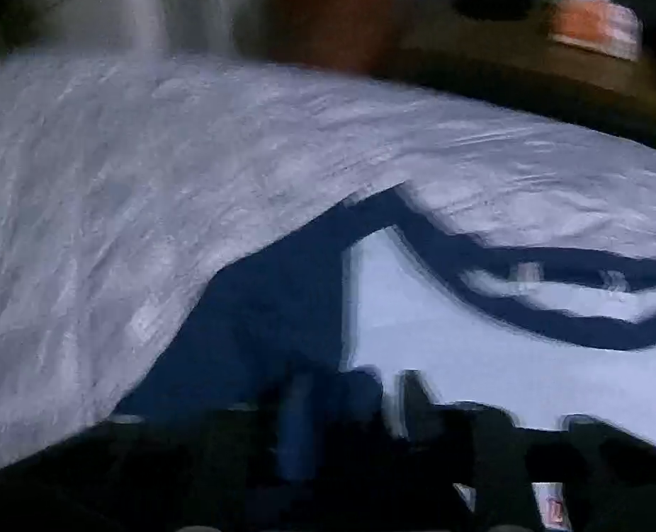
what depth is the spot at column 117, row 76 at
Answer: 40.6 cm
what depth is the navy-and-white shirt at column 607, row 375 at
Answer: 17.8 cm
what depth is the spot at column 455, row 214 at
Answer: 24.8 cm
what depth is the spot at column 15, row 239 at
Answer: 26.1 cm
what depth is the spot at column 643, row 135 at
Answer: 65.2 cm
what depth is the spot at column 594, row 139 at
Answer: 29.6 cm
